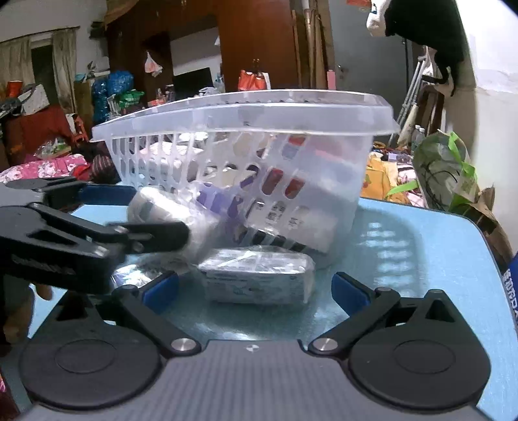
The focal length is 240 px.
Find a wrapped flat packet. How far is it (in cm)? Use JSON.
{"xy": [259, 275], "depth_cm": 12.2}
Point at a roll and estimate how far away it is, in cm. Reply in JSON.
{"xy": [168, 207], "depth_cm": 16.9}
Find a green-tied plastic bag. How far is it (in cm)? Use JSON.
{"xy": [444, 168], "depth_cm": 65.0}
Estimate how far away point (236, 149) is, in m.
0.14
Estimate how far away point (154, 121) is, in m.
0.15
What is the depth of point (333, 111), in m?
0.10
